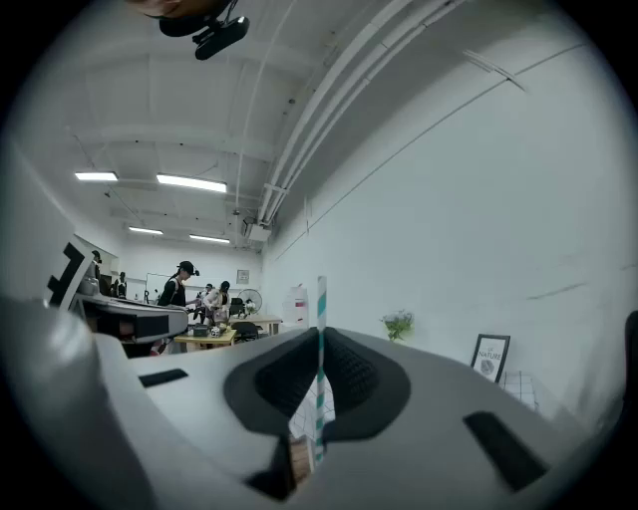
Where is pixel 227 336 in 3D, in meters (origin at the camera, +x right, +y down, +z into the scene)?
(-1.104, 0.960, 1.465)

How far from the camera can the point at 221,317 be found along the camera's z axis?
243.9cm

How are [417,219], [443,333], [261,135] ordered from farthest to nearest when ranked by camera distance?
[261,135]
[417,219]
[443,333]

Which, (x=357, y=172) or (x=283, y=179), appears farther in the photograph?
(x=283, y=179)

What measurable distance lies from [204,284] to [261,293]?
2.187 meters

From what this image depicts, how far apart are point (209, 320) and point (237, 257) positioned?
11.908 feet

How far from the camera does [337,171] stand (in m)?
1.710

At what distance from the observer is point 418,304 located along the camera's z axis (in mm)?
761

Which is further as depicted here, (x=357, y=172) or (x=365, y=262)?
(x=357, y=172)

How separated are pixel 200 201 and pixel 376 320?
469.5 cm

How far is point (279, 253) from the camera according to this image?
11.731ft

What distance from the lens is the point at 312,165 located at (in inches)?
93.95

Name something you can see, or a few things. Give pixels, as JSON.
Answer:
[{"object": "teal-and-white striped straw", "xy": [321, 310]}]

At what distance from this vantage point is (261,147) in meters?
2.307

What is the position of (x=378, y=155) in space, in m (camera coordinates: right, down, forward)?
(0.493, -0.867, 1.141)

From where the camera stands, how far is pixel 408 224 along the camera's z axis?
0.879 metres

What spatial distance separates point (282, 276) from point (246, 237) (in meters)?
1.943

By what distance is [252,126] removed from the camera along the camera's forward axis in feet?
6.317
